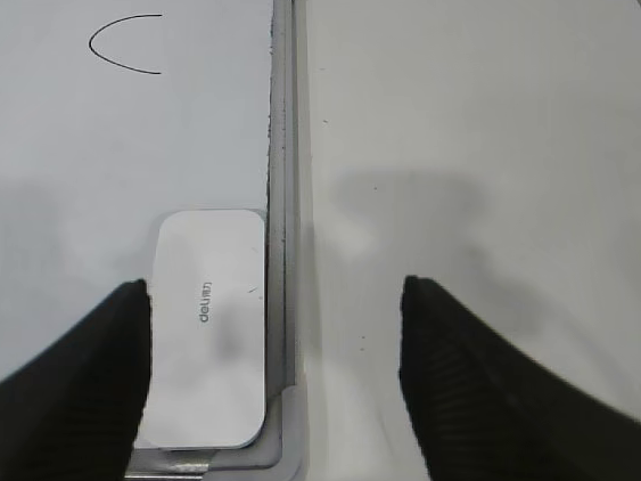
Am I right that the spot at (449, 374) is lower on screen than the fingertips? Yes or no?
Yes.

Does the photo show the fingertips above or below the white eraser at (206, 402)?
Above.

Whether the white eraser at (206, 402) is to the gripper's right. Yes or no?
No.

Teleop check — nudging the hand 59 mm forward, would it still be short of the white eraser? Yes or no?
Yes.

